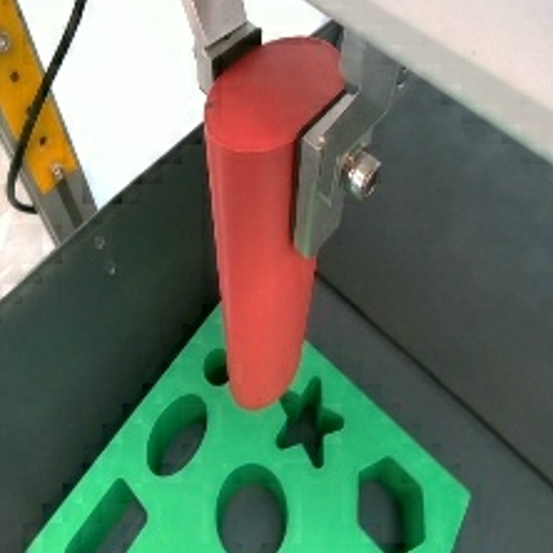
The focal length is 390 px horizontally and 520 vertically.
Q1. What's the spatial distance between the surface at (195, 252) and the surface at (541, 188) in m?
A1. 0.301 m

Q2. From the camera's point of view, is the surface at (312, 310) or the surface at (297, 394) farther away?
A2. the surface at (312, 310)

Q3. Depth to the surface at (541, 188), please. Give it in m.
A3. 0.334 m

Q4. How far is the surface at (195, 252) from where the picture was taken in m?
A4. 0.360 m

Q5. Can you tell me whether the surface at (118, 275) or the surface at (389, 160) is closer to the camera?
A5. the surface at (118, 275)

